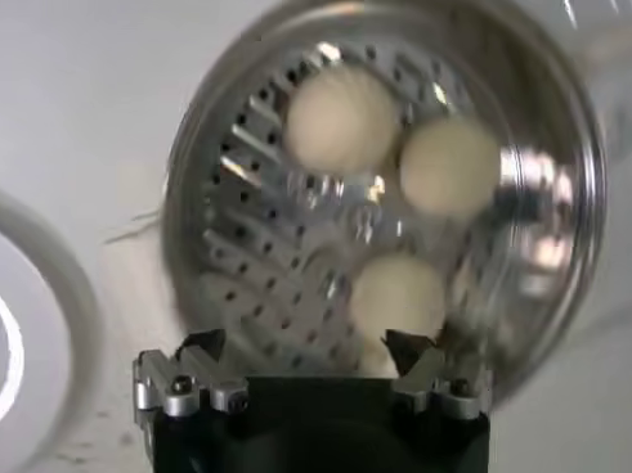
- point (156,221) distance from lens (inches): 16.7
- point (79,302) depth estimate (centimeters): 41.3
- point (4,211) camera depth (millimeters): 380
